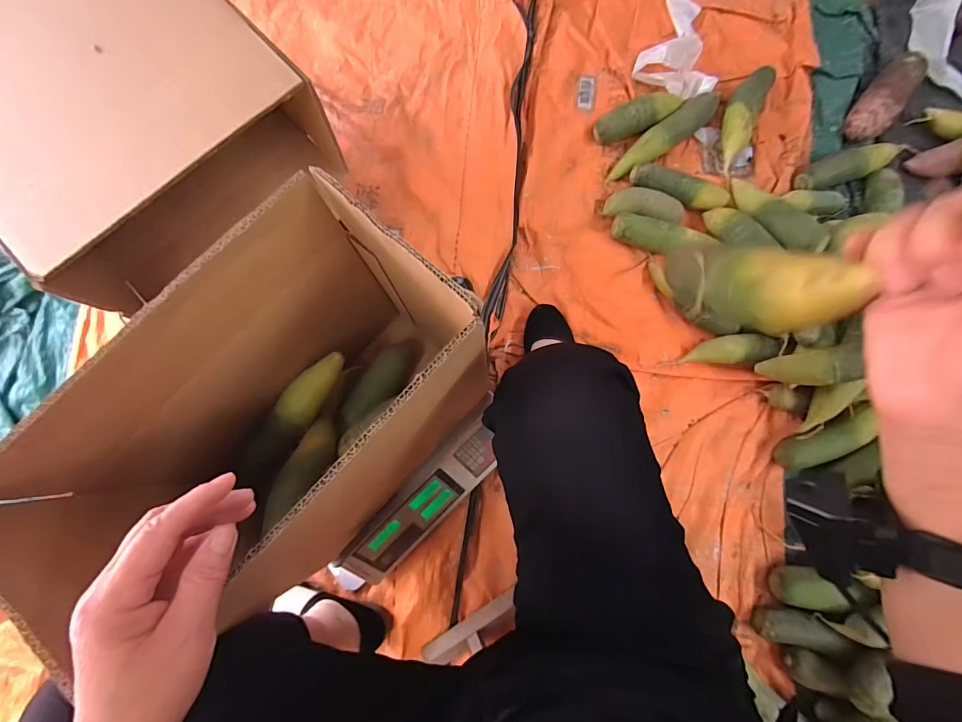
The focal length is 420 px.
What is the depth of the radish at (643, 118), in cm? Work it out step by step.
Edges: (593, 136), (680, 97)
True size ≈ 19.3 cm
Size in the image = √((680 - 593)² + (136 - 97)²) = 95 px
Depth = focal length · true size / size in the image = 420 · 19.3 / 95 = 85.3 cm
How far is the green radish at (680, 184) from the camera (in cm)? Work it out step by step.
Edges: (631, 171), (729, 204)
True size ≈ 20.0 cm
Size in the image = √((729 - 631)² + (204 - 171)²) = 103 px
Depth = focal length · true size / size in the image = 420 · 20.0 / 103 = 81.6 cm
